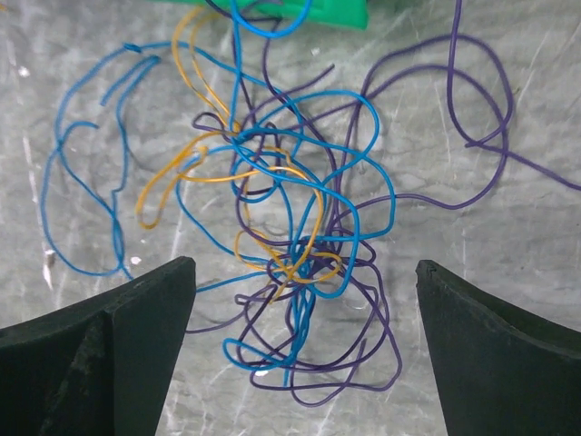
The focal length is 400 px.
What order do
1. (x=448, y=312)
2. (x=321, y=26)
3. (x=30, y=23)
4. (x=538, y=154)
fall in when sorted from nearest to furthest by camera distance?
(x=448, y=312) → (x=538, y=154) → (x=321, y=26) → (x=30, y=23)

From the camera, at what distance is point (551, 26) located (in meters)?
0.147

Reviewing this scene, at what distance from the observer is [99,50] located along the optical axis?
23.9 cm

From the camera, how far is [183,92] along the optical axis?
22.1 centimetres

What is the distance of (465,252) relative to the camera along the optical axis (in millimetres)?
178

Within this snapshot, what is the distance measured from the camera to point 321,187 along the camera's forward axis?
19.0cm

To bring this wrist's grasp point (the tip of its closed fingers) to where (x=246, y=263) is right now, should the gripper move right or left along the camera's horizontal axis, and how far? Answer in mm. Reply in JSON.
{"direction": "left", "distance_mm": 30}

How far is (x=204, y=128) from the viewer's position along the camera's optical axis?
0.724 feet

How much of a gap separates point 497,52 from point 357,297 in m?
0.131

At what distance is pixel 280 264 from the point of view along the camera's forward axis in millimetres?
210

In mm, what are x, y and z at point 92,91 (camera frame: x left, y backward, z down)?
(120, -248, -77)

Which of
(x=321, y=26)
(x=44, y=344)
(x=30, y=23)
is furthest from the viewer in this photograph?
(x=30, y=23)

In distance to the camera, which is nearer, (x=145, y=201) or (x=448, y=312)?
(x=448, y=312)

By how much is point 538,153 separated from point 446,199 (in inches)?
1.67

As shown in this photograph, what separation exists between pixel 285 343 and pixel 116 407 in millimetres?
142

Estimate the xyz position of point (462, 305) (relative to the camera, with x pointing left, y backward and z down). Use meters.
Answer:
(-0.044, -0.096, 0.022)

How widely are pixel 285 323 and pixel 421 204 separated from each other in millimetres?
103

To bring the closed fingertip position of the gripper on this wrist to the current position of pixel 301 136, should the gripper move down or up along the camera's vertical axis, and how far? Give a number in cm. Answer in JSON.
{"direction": "up", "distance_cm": 5.6}

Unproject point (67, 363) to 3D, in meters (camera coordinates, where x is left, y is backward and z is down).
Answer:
(0.042, -0.077, 0.028)

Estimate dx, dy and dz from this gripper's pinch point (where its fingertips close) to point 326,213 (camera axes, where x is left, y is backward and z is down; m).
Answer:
(-0.013, -0.051, -0.020)

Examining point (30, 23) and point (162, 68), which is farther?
point (30, 23)

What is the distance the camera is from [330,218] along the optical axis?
19.8 cm

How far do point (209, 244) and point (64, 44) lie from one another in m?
0.152

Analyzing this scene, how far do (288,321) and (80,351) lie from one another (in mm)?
153

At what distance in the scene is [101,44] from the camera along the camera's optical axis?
9.34 inches

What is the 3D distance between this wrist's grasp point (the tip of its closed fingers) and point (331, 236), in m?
0.044
